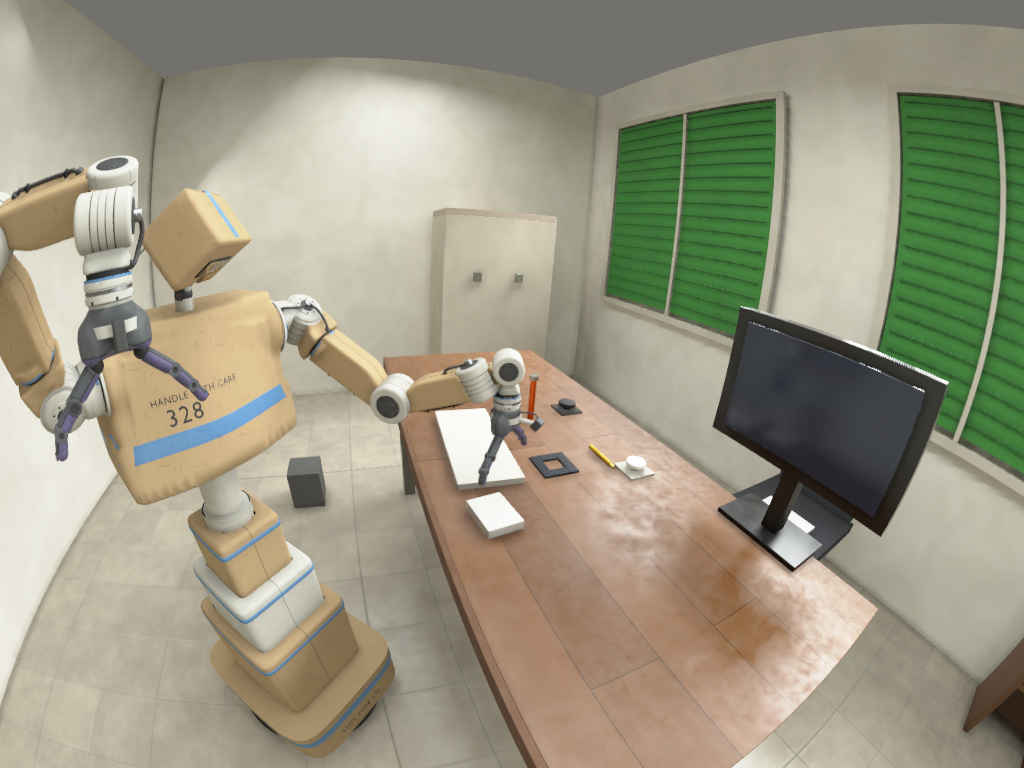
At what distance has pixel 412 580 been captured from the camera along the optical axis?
61.74 inches

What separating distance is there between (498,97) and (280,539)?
3.667 metres

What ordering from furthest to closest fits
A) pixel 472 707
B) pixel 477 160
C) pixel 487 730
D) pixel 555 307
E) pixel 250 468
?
1. pixel 555 307
2. pixel 477 160
3. pixel 250 468
4. pixel 472 707
5. pixel 487 730

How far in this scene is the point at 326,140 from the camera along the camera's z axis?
258.2 centimetres

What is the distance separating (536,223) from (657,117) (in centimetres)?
135.4

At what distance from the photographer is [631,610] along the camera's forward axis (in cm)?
64.5

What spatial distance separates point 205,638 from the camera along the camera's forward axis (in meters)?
1.019

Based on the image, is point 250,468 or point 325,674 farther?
point 250,468

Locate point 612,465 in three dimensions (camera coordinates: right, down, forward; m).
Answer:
(0.293, 0.237, 1.121)

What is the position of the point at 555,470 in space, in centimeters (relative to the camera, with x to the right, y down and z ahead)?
(12.1, 24.1, 109.0)

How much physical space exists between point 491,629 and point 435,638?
3.037 feet

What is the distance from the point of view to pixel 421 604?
4.753ft

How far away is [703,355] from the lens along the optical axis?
2.574m

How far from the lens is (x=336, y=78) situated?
7.830 ft

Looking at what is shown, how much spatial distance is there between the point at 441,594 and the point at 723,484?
1970 mm

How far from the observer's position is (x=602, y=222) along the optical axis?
3520 millimetres

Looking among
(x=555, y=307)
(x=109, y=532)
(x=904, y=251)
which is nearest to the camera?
(x=904, y=251)

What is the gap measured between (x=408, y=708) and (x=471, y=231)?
285.3 centimetres

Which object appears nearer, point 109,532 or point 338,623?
point 338,623

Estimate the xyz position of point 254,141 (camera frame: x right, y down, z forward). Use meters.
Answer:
(-2.087, -1.965, 2.339)

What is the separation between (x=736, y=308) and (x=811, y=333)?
5.651ft

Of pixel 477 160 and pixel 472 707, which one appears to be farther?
pixel 477 160

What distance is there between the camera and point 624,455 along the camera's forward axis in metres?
1.203
